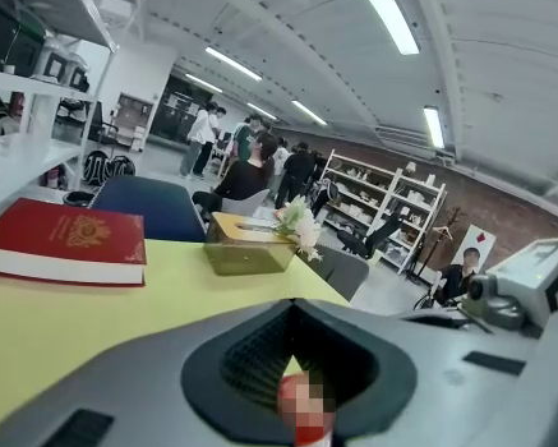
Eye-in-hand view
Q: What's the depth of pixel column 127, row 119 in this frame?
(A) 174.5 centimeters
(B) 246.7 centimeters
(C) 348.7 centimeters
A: C
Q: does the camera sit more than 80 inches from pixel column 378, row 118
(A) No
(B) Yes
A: B
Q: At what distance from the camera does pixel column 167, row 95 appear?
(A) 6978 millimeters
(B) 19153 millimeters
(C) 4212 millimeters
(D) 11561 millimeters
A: C
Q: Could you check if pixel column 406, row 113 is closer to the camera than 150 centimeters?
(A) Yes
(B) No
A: B
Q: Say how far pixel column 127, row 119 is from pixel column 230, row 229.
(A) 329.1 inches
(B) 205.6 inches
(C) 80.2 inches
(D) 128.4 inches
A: B
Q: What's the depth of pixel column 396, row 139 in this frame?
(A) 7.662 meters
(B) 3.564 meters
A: B
